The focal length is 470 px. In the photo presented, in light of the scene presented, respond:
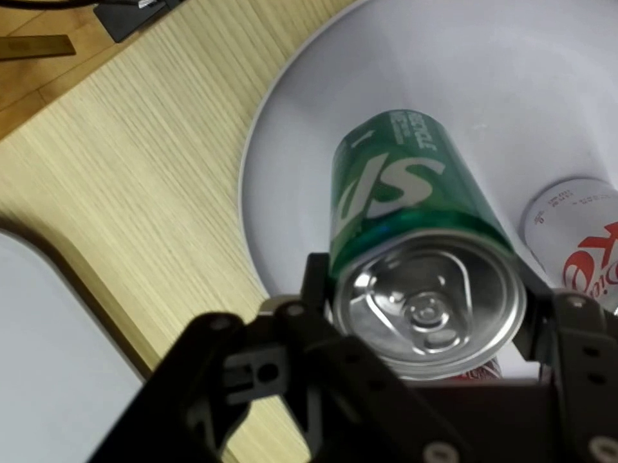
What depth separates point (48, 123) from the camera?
29.6cm

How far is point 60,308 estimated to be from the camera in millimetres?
357

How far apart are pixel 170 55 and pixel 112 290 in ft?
0.577

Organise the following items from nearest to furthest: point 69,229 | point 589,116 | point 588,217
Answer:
point 588,217, point 589,116, point 69,229

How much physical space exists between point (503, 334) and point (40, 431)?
43.5cm

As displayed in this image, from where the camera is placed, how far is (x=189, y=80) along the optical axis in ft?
0.889

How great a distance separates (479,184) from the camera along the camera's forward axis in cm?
27.2

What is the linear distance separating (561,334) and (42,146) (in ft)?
1.023

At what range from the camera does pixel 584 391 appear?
8.1cm

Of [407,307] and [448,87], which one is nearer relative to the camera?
[407,307]

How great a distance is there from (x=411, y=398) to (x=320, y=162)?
210 mm

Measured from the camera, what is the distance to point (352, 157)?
0.184 meters

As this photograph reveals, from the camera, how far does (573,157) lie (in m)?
0.257

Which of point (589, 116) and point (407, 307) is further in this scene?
point (589, 116)

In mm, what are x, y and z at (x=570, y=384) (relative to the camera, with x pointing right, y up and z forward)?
(47, -27, 83)

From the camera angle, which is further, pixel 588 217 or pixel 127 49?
pixel 127 49

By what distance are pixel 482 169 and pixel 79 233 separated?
267mm

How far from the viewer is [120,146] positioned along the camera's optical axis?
29.6cm

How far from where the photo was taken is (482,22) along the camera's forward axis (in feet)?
0.767

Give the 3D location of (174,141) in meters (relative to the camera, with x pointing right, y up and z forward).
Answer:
(-0.082, 0.055, 0.289)

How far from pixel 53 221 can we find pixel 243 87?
16.7cm

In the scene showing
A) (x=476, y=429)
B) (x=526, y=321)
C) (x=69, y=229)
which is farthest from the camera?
(x=69, y=229)

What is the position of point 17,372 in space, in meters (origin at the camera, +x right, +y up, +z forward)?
(-0.239, -0.115, 0.394)
